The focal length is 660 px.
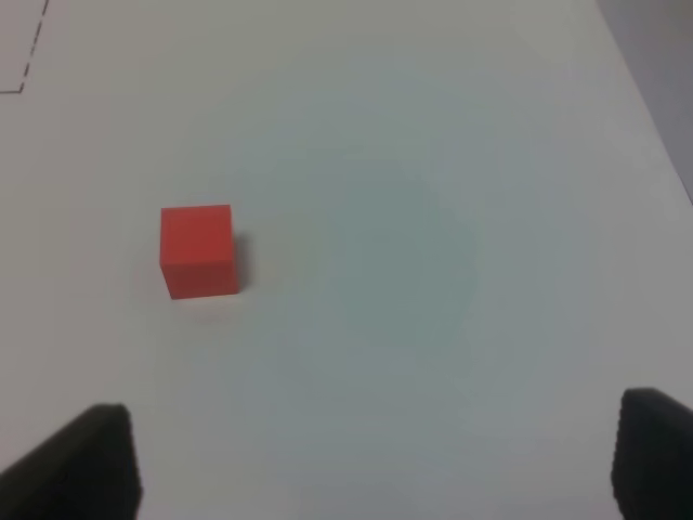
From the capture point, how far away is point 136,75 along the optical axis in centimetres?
51.0

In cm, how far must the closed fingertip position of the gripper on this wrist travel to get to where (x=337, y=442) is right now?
24.4

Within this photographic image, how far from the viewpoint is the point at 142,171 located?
0.45 m

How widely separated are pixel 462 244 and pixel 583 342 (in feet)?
0.32

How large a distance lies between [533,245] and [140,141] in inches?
11.14

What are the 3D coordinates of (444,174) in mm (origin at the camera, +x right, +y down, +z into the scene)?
(69, -62, 476)

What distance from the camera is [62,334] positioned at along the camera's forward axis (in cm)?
37.8

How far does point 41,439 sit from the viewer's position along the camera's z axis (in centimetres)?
34.2

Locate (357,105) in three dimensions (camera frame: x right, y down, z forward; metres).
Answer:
(0.007, -0.120, 0.512)

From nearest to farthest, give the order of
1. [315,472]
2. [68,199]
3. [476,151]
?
[315,472], [68,199], [476,151]

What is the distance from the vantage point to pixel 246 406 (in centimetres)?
36.1

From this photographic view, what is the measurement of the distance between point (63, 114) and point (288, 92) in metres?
0.16

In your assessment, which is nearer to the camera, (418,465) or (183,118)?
(418,465)

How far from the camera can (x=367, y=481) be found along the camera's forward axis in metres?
0.34

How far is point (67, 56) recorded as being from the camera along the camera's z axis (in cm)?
51.6

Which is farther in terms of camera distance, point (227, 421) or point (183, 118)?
point (183, 118)

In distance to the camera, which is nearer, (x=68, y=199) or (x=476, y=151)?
(x=68, y=199)

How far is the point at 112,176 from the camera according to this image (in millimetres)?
449

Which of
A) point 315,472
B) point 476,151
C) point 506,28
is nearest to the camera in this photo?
point 315,472

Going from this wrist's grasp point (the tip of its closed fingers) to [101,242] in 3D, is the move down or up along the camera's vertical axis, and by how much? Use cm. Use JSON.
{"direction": "up", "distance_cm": 4.2}

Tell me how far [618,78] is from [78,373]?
0.47 meters

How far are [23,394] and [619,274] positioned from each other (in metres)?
0.37

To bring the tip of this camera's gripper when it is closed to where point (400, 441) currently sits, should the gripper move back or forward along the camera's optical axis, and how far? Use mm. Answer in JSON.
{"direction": "forward", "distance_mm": 237}

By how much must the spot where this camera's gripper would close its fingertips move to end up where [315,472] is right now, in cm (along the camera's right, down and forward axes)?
(-2.0, 8.0, 22.4)

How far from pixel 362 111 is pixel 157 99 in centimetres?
15.4

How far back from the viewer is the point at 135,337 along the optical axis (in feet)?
1.25

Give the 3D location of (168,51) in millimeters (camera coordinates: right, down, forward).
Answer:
(-144, -167, 530)
